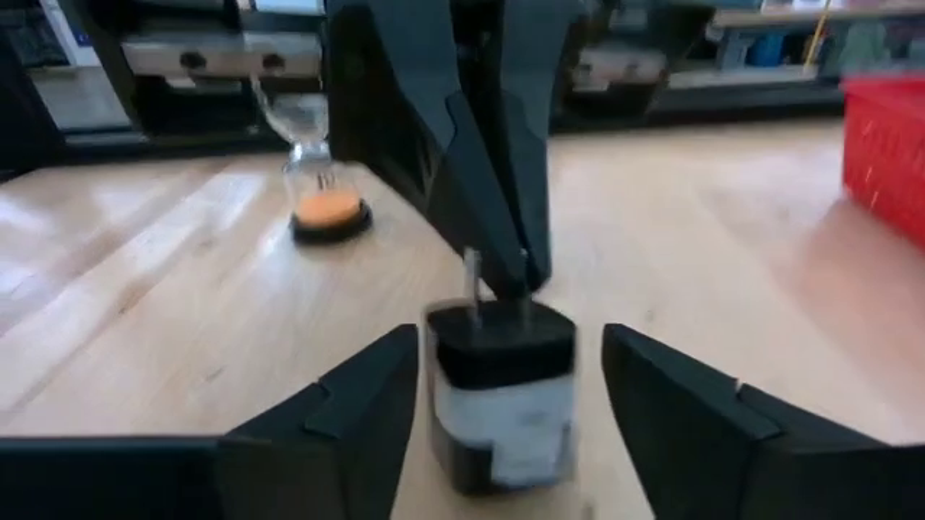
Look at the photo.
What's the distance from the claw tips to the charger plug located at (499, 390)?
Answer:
Approximately 1.5cm.
